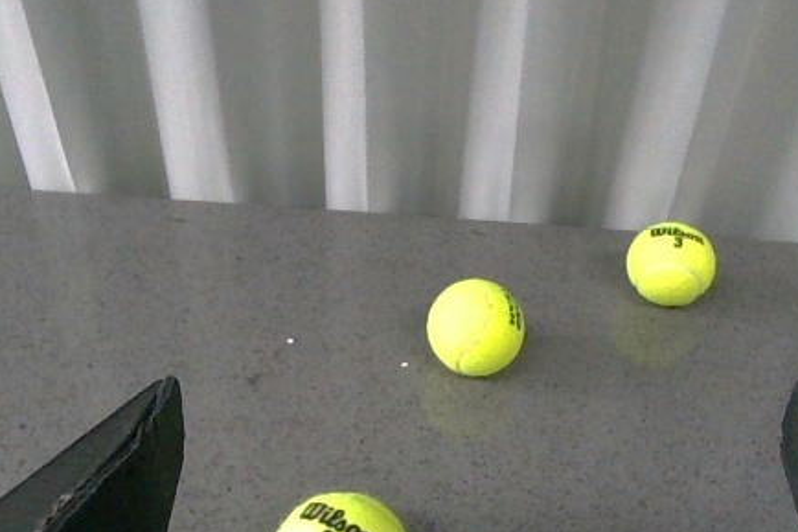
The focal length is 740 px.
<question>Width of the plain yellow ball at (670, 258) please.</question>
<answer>0.068 meters</answer>
